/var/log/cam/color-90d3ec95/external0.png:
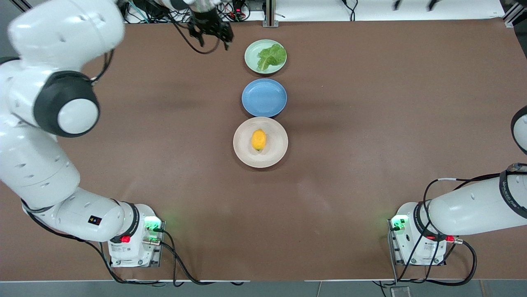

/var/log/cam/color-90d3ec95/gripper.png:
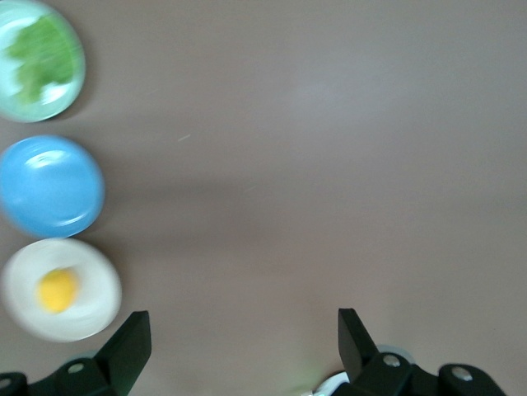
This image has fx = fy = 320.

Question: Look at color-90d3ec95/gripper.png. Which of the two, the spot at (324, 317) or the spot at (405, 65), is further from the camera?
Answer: spot at (324, 317)

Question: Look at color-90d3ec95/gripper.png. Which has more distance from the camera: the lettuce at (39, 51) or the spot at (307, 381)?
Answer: spot at (307, 381)

